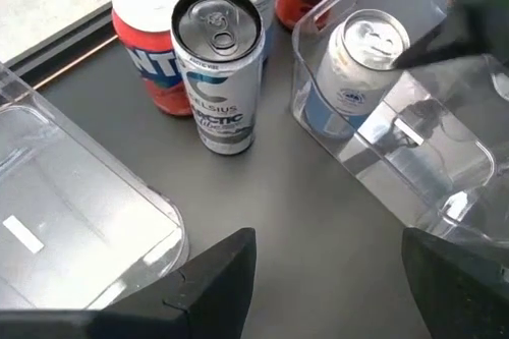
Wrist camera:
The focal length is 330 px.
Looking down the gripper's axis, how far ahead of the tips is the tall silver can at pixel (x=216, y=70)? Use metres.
Roughly 0.114m ahead of the tips.
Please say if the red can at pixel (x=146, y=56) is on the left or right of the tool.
I'm going with left.
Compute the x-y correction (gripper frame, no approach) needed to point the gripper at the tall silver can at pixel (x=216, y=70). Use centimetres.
You'd move 6.3cm left and 5.3cm up.
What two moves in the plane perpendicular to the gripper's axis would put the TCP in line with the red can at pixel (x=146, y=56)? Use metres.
Move the gripper 0.128m left and 0.063m up.
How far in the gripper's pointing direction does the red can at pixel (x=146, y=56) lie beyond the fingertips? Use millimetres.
I'd say 166mm.
